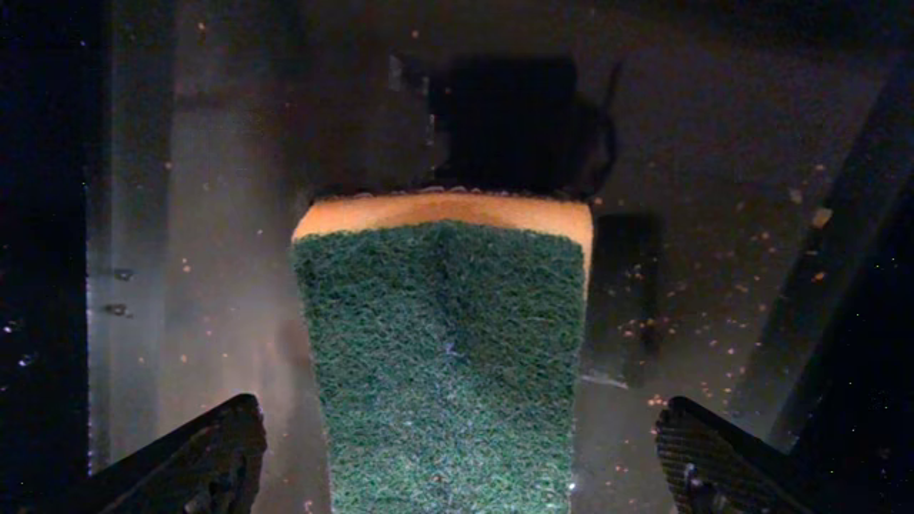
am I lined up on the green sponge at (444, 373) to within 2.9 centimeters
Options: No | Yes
Yes
